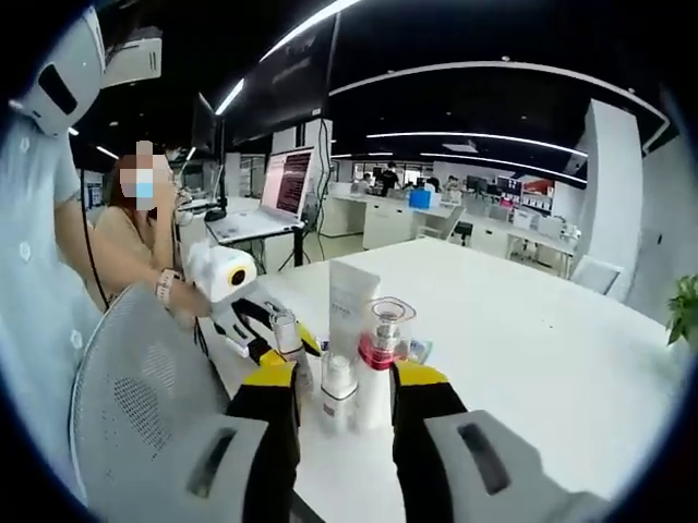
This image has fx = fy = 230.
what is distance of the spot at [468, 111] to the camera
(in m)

~2.850 meters

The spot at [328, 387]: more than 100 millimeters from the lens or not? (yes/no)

yes

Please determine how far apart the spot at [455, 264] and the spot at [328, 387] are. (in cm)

~76.2 centimeters

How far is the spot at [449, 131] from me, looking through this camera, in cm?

~375.9 centimeters

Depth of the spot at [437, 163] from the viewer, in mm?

~4846 millimeters

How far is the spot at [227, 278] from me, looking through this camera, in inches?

~9.4 inches

